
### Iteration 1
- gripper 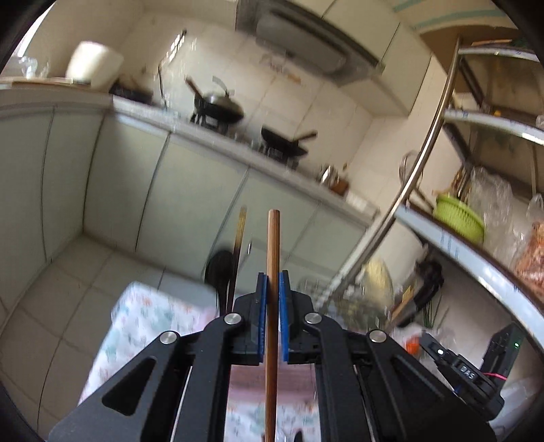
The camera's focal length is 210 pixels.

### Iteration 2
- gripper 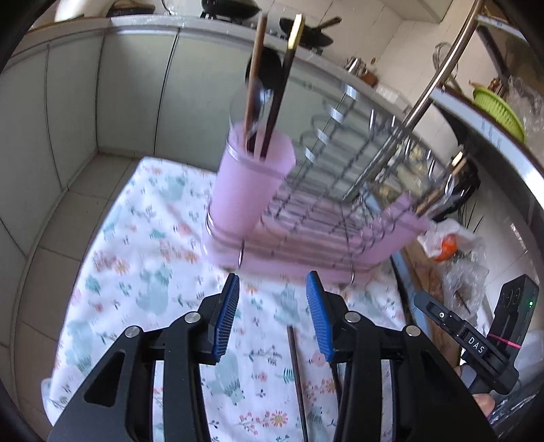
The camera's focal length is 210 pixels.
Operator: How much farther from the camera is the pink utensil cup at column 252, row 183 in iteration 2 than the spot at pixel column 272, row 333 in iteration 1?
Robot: 56 millimetres
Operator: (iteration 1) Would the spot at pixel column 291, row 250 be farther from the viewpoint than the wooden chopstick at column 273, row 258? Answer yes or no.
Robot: yes
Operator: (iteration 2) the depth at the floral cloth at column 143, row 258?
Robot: approximately 218 millimetres
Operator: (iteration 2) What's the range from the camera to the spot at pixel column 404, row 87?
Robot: approximately 837 millimetres
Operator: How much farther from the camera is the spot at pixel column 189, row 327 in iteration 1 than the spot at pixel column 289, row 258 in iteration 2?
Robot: 67 millimetres
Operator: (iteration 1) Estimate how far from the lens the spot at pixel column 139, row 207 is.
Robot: approximately 853 millimetres
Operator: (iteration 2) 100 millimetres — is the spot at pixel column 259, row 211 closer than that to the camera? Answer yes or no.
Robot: no
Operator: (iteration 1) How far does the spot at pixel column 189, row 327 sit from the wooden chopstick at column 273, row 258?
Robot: approximately 313 millimetres
